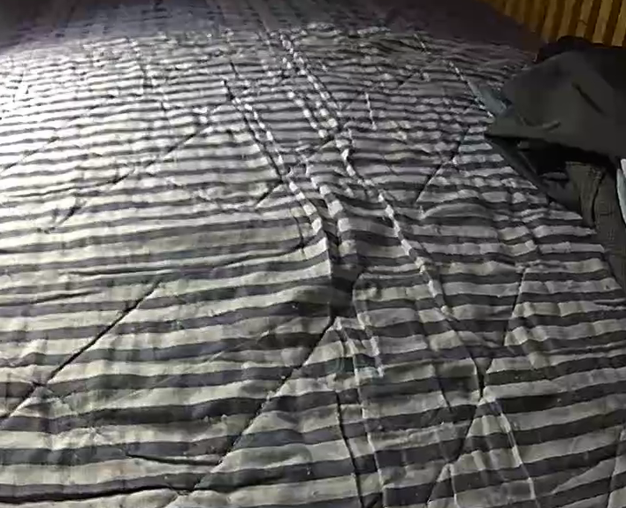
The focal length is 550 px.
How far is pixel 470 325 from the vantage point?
1.200 ft

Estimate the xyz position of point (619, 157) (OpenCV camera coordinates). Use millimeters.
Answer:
(276, -98, 427)

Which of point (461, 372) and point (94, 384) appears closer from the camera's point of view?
point (94, 384)

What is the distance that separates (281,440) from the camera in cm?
27.9

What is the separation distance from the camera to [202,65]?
65.7 centimetres

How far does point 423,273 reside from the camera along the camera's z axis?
1.306ft

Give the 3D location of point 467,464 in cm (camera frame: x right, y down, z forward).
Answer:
(9.2, 11.2, 28.4)

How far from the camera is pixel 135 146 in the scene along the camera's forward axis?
492 millimetres

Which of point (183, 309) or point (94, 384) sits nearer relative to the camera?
point (94, 384)

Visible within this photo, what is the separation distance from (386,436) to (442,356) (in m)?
0.07

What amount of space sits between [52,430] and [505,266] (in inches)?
13.77

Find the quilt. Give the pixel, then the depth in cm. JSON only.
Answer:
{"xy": [133, 349], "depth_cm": 31.2}

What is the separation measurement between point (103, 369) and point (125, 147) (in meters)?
0.27

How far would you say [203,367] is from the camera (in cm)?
31.0

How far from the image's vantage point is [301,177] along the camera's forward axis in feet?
1.57

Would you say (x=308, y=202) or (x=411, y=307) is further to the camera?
(x=308, y=202)

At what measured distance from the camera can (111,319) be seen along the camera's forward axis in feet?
1.08

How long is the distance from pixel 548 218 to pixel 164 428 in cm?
39.4
